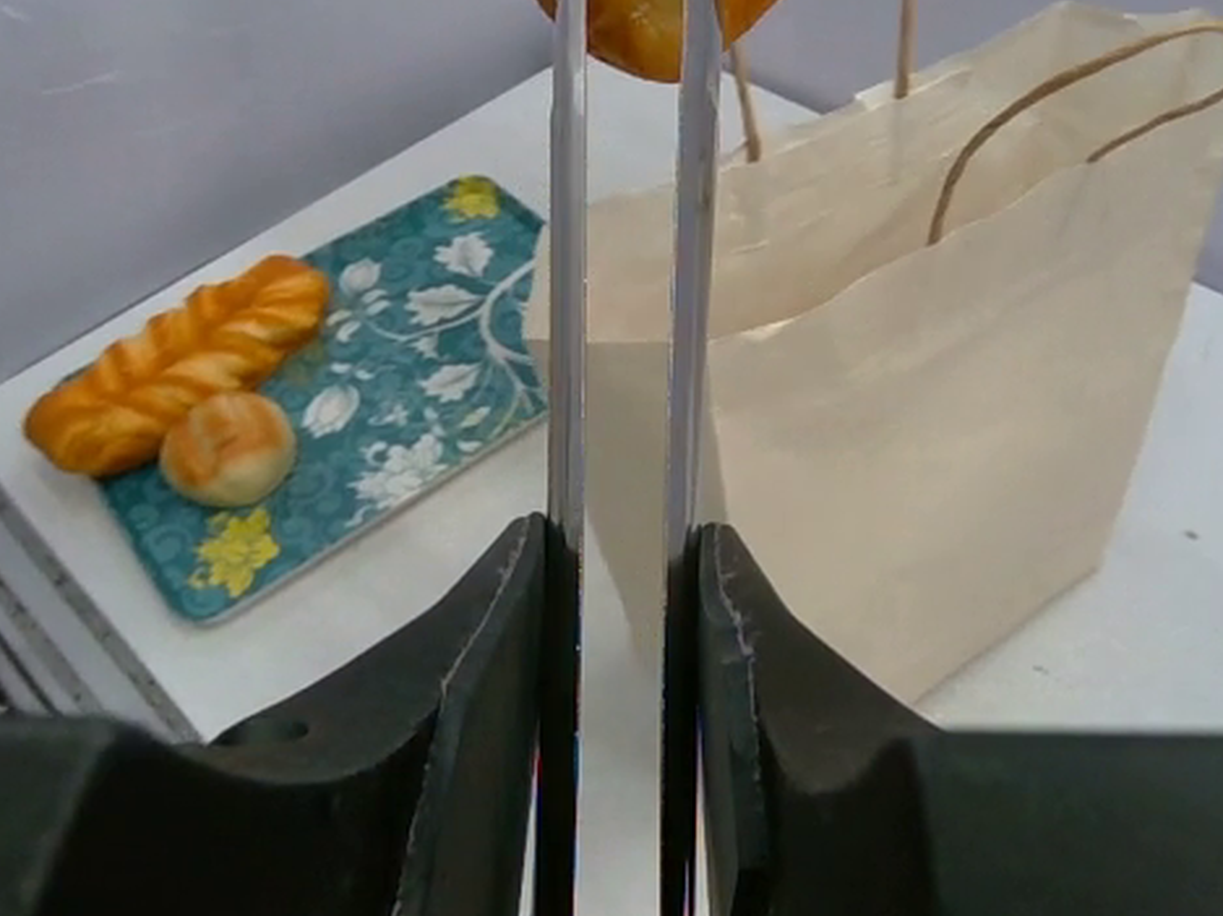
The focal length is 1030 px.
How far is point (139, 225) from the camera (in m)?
0.836
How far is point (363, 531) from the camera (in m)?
0.647
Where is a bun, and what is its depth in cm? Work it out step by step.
Position in the image: (103, 424)
Edge pixels: (48, 459), (319, 273)
Apparent size = √((319 - 48)² + (459 - 273)²) = 329 px
True size ≈ 22.3 cm
Distance from the camera = focal length × true size / apparent size = 1030 × 22.3 / 329 = 69.8 cm
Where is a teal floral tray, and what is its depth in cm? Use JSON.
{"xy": [415, 384], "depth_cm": 72.4}
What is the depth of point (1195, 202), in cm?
42.2
